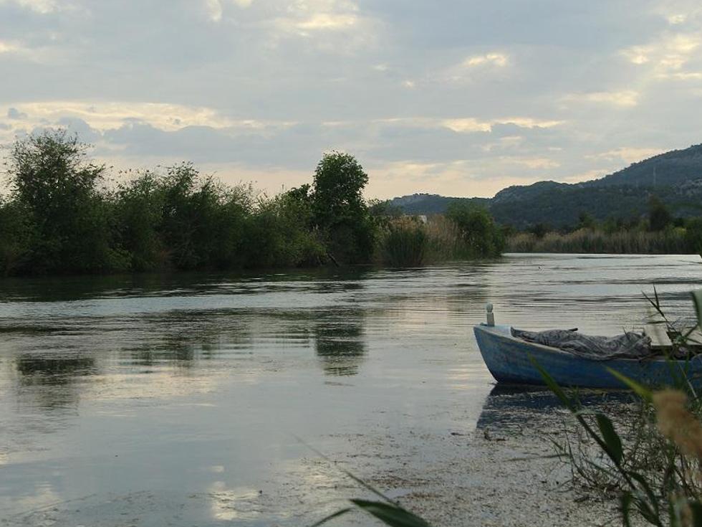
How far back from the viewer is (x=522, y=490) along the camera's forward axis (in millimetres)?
7490

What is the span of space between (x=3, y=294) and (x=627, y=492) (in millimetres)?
35495

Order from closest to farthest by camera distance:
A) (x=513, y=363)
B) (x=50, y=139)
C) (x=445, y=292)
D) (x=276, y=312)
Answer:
1. (x=513, y=363)
2. (x=276, y=312)
3. (x=445, y=292)
4. (x=50, y=139)

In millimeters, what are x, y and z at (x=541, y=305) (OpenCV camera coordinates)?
(5250, 1163, 27620)

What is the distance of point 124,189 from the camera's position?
6020 centimetres

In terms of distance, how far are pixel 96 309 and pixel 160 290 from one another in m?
10.5

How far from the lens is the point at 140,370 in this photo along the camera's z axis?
1451cm

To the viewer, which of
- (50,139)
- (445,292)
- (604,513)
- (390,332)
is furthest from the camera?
(50,139)

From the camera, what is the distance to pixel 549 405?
1138 cm

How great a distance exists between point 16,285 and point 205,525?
39162mm

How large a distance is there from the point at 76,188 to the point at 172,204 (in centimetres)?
926

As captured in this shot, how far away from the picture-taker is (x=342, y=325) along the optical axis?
22.3 m

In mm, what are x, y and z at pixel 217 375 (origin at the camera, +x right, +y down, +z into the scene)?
(-1864, 1559, 13965)

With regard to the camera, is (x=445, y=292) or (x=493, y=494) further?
(x=445, y=292)

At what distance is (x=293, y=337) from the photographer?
1957 cm

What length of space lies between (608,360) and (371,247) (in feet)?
212

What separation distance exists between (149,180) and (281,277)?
15.4 m

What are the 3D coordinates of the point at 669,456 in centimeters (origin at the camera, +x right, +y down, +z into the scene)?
(114, 69, 361)

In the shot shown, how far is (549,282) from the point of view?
138ft

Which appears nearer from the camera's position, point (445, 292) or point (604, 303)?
point (604, 303)

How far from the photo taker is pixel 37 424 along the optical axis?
10.1 meters

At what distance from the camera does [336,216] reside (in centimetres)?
7549
